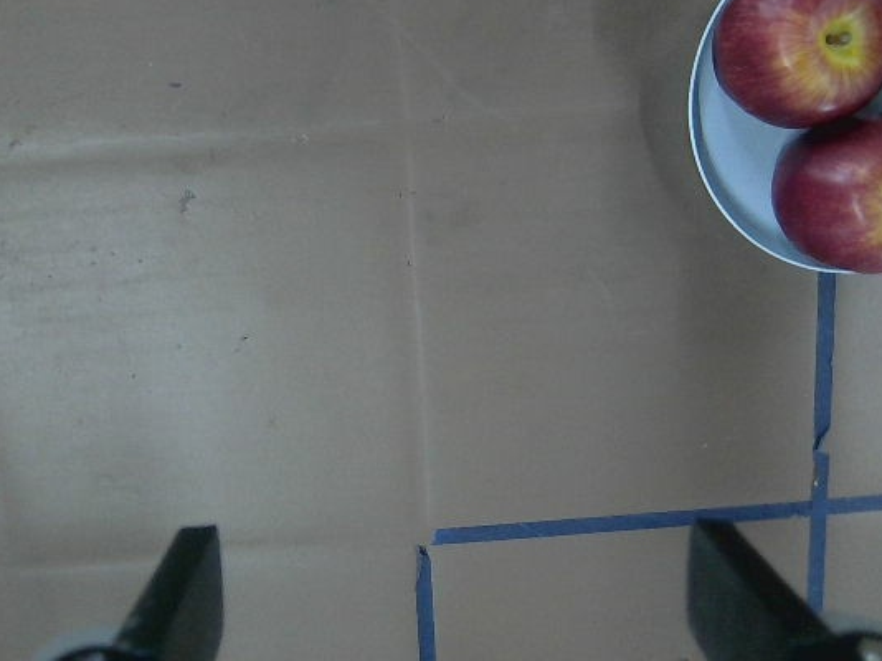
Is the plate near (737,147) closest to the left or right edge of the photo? right
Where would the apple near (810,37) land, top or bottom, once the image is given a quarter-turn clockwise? bottom
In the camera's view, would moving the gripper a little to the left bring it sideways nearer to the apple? no
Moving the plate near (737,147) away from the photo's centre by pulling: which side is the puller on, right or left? right
